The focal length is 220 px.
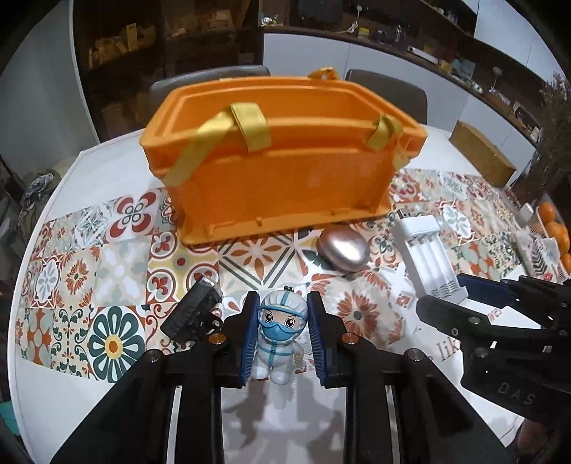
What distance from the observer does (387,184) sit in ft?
0.781

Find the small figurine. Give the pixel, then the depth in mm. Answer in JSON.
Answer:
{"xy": [282, 343], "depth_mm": 113}

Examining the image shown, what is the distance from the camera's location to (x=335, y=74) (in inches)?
10.50

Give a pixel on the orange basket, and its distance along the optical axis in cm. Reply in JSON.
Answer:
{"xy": [282, 185], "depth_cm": 21.9}

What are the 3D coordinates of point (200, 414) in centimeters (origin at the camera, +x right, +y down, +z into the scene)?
(-2.3, 4.8, 4.4)

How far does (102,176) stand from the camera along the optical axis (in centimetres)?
33.7

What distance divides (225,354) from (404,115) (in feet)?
0.996

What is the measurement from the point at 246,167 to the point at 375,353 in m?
0.170

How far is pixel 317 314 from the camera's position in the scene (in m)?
0.100

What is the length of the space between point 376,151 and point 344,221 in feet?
0.396

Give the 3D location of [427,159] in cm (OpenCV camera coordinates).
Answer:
(36.3, -21.0, 43.8)

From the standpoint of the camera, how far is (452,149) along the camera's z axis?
1.720 feet

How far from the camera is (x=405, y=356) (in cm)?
6.7

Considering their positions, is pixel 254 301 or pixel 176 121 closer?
pixel 254 301

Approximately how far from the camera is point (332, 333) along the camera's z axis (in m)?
0.085

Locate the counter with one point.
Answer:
[89, 403]

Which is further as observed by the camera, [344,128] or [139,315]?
[139,315]

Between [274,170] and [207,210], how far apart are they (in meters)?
0.085

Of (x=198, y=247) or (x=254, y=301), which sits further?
(x=198, y=247)

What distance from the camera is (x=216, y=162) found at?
0.541ft
